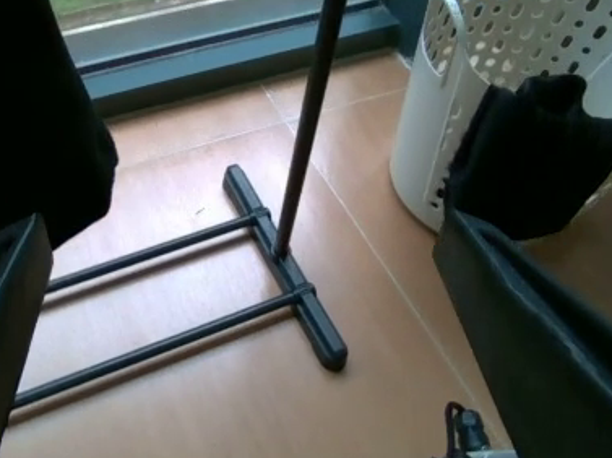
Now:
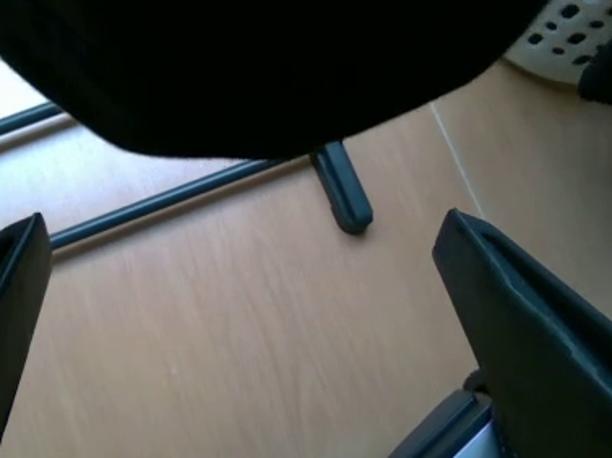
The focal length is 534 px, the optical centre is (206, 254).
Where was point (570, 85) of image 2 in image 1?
hidden
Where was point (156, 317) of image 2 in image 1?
[166, 445]
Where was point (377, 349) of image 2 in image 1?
out of view
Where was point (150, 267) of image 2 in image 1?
[161, 401]
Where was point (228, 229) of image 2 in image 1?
[227, 369]
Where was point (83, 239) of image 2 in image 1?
[104, 375]
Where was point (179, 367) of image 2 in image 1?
out of view
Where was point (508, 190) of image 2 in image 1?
[459, 333]
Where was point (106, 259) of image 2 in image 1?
[123, 395]
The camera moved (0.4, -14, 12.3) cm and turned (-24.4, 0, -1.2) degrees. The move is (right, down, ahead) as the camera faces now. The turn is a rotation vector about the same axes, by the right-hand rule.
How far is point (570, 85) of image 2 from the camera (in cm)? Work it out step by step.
In image 1: hidden, so can't triangulate
Depth by eye ≈ 72.0 cm
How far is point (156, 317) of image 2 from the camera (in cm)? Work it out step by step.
In image 1: (166, 445)
Lens distortion: small
Corrected for the turn = (166, 445) rotated by (24.4, 0, 1.2) degrees = (167, 209)
Shift in y = 209 - 317 = -108 px
Pixels from centre = 209 - 254 = -45 px
Depth = (focal length × move down - pixels from centre × move ahead) / shift = (534 × (-14) - (-45) × 12.3) / (-108) = (-7476 - (-553.5)) / (-108) = -6922.5 / (-108) = 64.1 cm
